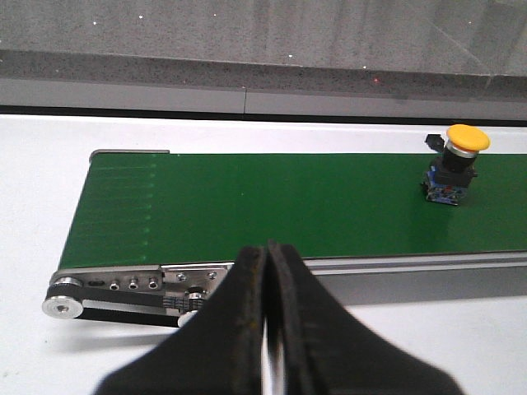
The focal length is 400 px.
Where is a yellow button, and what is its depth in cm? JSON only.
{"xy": [471, 139], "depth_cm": 37.3}
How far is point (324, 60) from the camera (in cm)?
59.3
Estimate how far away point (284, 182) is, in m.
0.411
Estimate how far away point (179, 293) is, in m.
0.336
